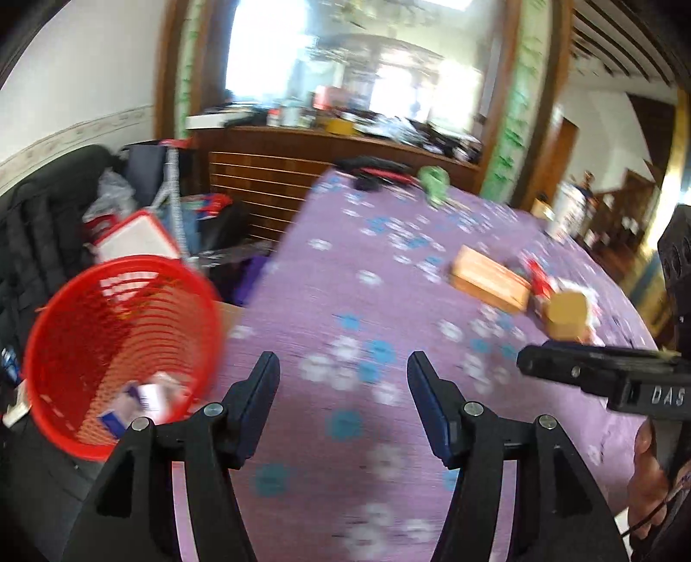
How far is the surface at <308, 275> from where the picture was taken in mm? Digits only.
301
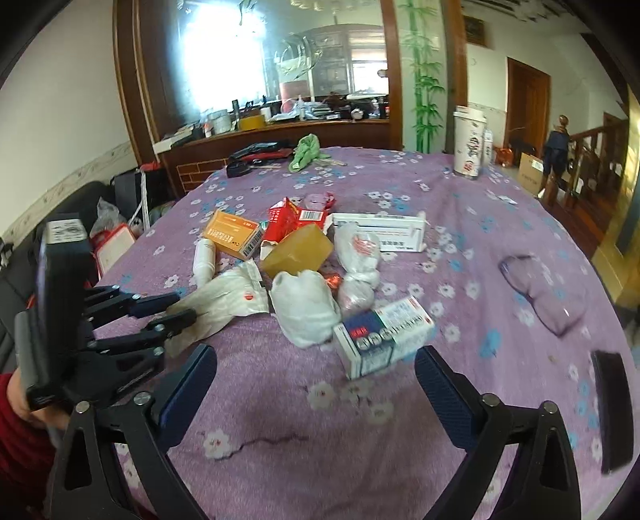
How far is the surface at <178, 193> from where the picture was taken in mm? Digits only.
1232
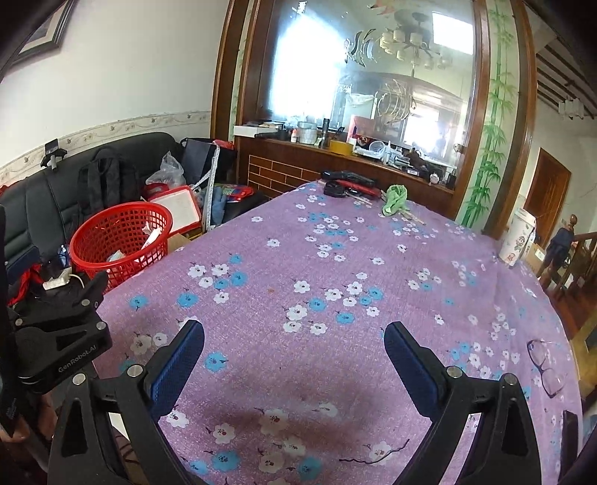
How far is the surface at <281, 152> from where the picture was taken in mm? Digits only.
1091
